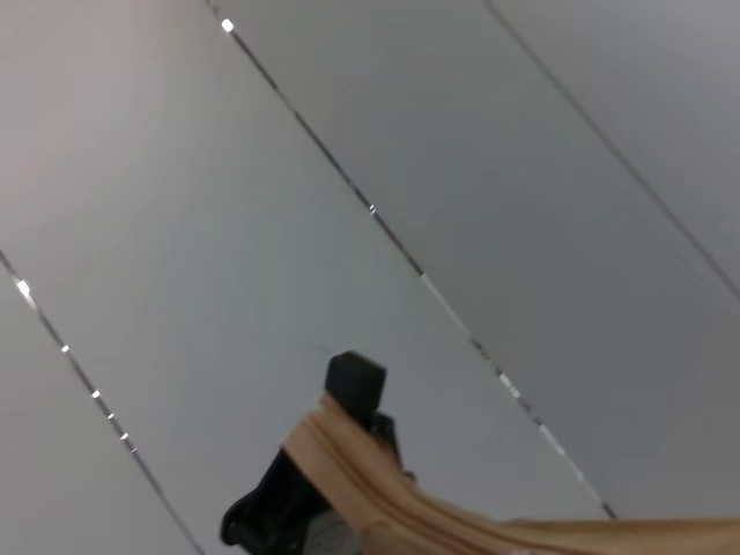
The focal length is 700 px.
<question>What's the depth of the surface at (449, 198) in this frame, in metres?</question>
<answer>0.795 m.</answer>
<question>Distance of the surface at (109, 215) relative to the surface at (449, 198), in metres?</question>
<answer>0.400 m.</answer>
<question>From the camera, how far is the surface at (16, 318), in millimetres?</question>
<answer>776 mm.</answer>
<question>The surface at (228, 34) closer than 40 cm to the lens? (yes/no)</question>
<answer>No.</answer>
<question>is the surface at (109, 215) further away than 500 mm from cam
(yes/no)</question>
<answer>Yes.</answer>
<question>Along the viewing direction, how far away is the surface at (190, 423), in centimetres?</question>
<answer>77.0 cm.</answer>
